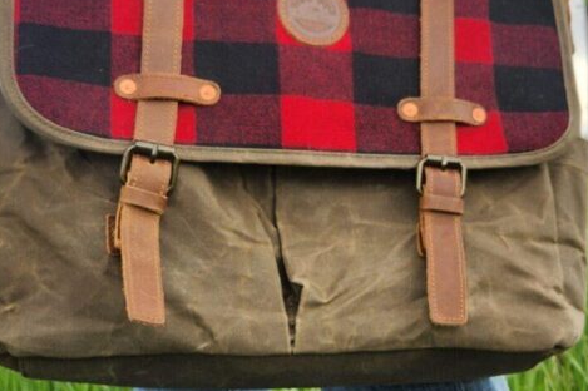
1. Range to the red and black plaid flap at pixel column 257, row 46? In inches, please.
The red and black plaid flap at pixel column 257, row 46 sits about 36.4 inches away.
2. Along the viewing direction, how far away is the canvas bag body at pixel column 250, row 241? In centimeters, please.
Somewhere near 88.7 centimeters.
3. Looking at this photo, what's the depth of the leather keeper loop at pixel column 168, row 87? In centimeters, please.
89.4 centimeters from the camera.
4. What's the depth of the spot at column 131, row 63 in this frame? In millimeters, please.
Its depth is about 908 millimeters.
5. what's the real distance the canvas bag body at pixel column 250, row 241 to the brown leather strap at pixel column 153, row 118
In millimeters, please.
It's about 99 millimeters.
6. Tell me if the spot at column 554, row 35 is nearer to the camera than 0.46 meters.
no
